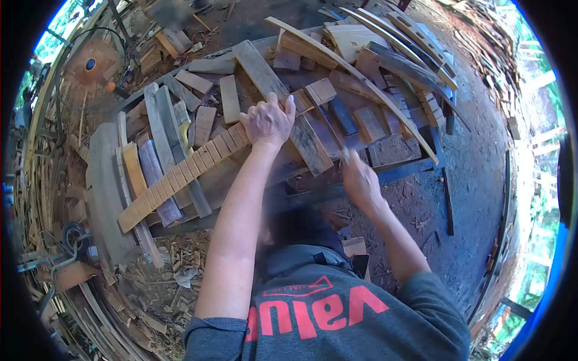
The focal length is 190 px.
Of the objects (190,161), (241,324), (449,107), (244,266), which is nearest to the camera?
(241,324)

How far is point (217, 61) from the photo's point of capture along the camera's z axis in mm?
405

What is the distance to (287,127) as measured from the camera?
0.353m

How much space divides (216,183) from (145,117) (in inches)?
13.08

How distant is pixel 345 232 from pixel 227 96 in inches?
24.02

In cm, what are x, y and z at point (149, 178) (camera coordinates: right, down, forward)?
(-35.5, -0.8, 37.5)

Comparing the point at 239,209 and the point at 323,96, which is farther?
the point at 323,96

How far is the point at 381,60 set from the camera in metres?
0.352

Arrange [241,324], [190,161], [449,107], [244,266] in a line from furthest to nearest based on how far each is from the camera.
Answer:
[449,107] > [190,161] > [244,266] > [241,324]

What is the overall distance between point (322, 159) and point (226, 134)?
21.4cm

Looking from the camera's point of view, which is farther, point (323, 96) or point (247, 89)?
point (247, 89)

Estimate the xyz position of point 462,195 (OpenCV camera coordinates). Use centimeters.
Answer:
(153.9, 12.7, 109.6)

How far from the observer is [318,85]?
14.72 inches

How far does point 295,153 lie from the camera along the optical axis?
426 mm

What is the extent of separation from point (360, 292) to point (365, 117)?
379 millimetres

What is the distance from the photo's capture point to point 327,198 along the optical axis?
1.443 feet

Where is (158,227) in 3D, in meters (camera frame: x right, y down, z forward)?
(-0.377, 0.133, 0.428)

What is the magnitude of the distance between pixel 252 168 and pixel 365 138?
299mm

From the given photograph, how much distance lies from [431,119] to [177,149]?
2.339 ft

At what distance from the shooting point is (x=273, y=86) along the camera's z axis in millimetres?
389

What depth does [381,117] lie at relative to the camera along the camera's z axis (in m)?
0.431

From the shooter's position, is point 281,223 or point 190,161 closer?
point 190,161

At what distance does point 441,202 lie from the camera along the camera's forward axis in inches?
43.51
